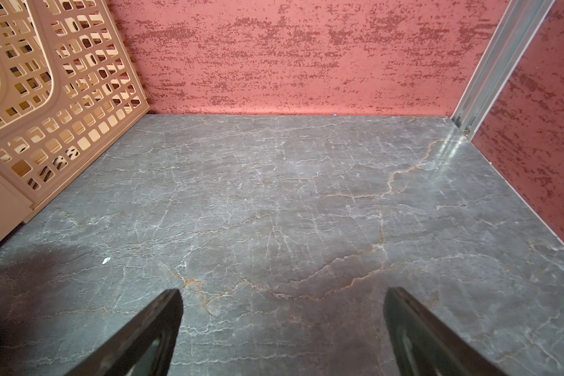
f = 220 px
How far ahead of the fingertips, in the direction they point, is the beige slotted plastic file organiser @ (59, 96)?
0.229 metres
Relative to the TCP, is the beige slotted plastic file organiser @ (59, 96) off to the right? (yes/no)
No
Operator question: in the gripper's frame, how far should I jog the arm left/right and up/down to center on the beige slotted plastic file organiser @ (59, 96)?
Left 0.286 metres and up 0.050 metres
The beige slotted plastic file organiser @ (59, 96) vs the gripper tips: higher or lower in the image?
Higher
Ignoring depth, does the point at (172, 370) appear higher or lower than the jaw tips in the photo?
Lower
